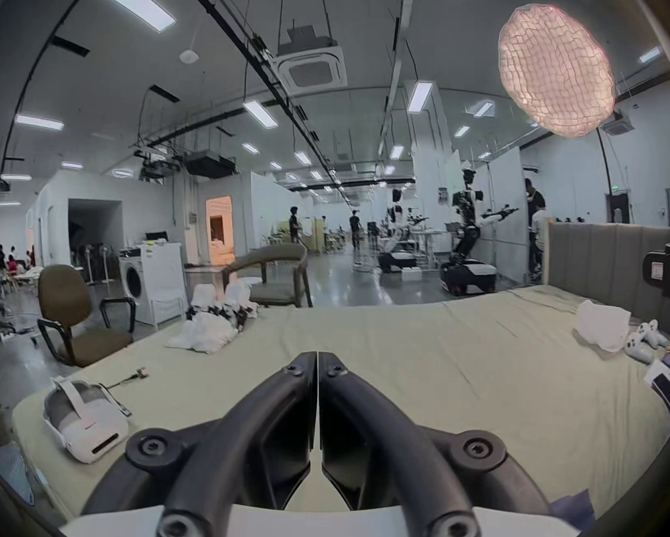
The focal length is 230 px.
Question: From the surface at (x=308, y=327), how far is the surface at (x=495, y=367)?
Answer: 0.67 meters

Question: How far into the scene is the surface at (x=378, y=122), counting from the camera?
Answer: 6.53 meters

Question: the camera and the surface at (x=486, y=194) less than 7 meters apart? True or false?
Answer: True

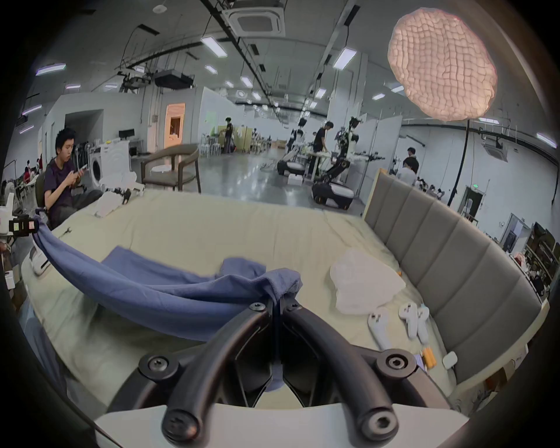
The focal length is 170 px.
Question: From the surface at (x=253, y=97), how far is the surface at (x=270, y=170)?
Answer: 4.72 meters

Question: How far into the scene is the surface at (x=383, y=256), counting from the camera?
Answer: 0.69 meters

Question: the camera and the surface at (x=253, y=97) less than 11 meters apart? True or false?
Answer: True

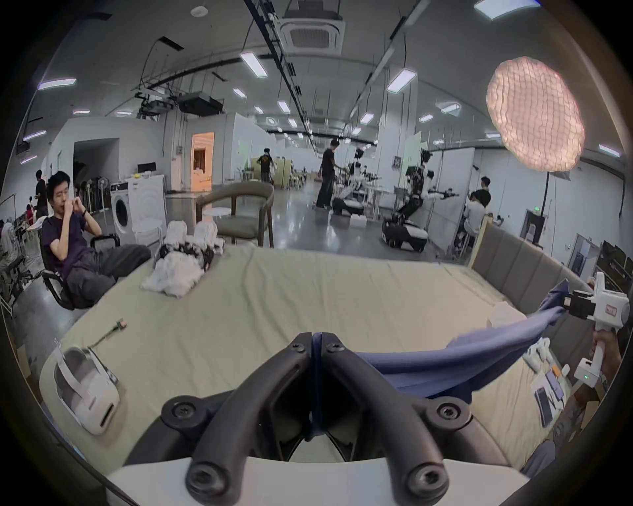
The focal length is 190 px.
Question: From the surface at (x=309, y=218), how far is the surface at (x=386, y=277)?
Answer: 3.05 meters

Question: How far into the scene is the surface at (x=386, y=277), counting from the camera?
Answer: 0.84 meters

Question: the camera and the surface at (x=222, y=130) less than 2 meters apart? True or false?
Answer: False

